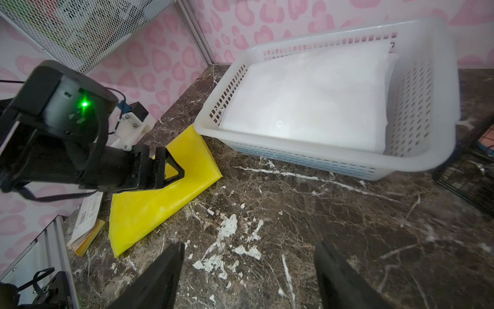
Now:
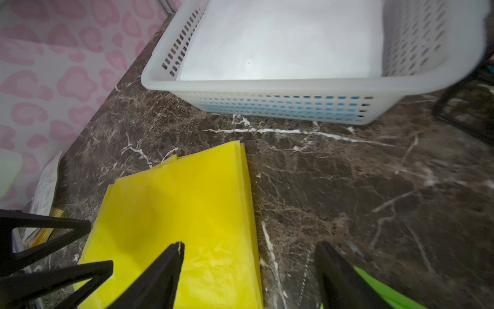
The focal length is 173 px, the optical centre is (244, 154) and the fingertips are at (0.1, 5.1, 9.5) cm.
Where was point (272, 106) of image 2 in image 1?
[296, 158]
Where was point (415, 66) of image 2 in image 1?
[409, 146]
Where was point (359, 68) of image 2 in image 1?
[367, 141]
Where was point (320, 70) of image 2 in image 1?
[336, 137]
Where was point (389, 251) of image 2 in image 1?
[395, 296]
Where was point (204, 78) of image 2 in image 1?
[242, 129]
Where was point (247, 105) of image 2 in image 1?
[273, 154]
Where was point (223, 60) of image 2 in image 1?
[259, 117]
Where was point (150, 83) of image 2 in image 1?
[199, 129]
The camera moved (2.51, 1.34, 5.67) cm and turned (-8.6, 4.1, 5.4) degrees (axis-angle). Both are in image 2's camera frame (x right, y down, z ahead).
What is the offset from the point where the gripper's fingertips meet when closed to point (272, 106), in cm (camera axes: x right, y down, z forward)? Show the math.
Match in image 1: (296, 158)
Lens distortion: small, but non-square pixels can throw off triangulation
Depth by eye ~ 22.4 cm
Right of the camera ~ 3.6 cm
Down from the camera ~ -5.8 cm
From the fingertips = (right, down, depth) - fingertips = (3.6, -5.8, 22.4) - (0.1, 5.1, 9.5) = (3.5, -10.9, 12.9) cm
Would the fingertips close on that exact spot? no
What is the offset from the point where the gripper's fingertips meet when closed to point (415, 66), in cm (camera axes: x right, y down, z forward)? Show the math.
Match in image 1: (409, 146)
Lens distortion: small, but non-square pixels can throw off triangulation
Depth by eye ~ 15.6 cm
Right of the camera ~ 15.4 cm
Down from the camera ~ -7.5 cm
From the fingertips = (right, down, depth) - fingertips = (15.4, -7.5, 15.6) - (0.1, 5.1, 9.5) = (15.3, -12.6, 6.1) cm
Would the fingertips close on that exact spot? no
